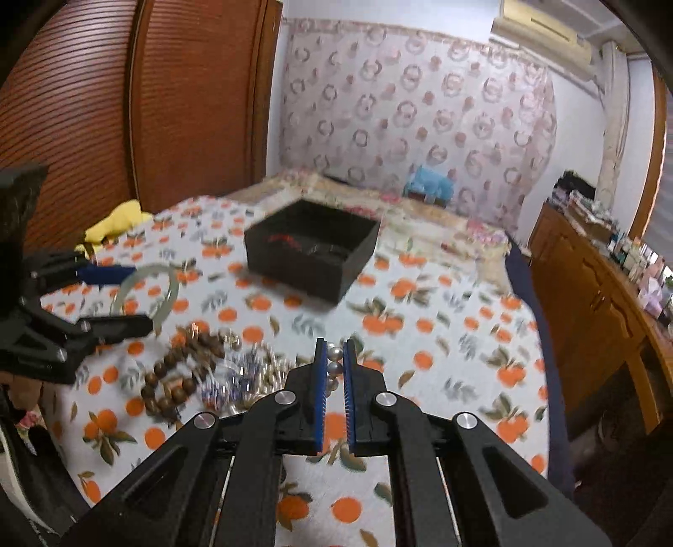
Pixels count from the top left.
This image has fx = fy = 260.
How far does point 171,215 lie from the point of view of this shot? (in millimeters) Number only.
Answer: 423
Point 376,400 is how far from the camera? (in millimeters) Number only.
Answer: 74
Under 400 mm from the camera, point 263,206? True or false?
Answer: False.
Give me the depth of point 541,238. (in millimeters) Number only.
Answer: 1560
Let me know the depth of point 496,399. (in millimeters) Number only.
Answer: 205
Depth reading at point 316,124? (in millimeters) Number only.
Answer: 1932
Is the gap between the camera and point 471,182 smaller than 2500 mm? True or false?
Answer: True.
